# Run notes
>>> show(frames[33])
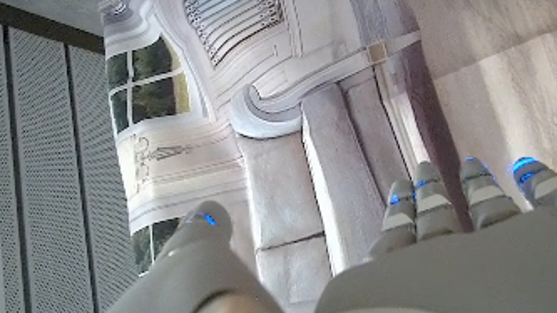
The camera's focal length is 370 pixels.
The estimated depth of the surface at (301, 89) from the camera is 53.8 cm.
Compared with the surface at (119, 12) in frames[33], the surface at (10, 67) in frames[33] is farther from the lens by 55.1 cm.
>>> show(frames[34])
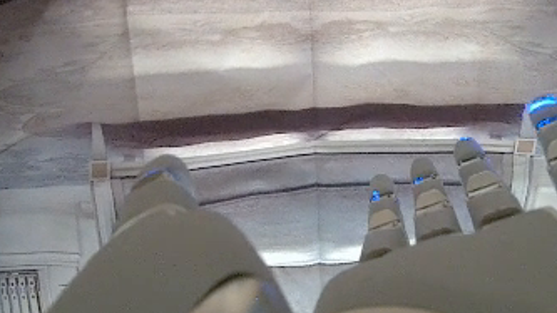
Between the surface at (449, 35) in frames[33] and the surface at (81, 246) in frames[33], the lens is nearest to the surface at (449, 35) in frames[33].
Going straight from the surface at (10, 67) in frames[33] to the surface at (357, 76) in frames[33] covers 136.6 cm.
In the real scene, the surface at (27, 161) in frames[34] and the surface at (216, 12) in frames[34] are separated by 31.9 cm, point to point.
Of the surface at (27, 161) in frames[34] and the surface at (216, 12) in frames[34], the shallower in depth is the surface at (216, 12) in frames[34].
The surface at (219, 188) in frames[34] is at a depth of 55.5 cm.
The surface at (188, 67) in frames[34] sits 51.6 cm from the camera.
